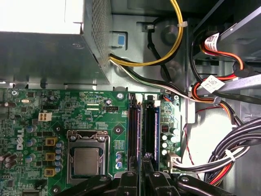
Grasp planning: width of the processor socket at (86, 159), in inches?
1.2
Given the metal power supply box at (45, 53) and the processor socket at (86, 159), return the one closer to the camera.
metal power supply box
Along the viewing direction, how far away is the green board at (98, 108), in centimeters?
20.6
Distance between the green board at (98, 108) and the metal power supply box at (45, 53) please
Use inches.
4.7
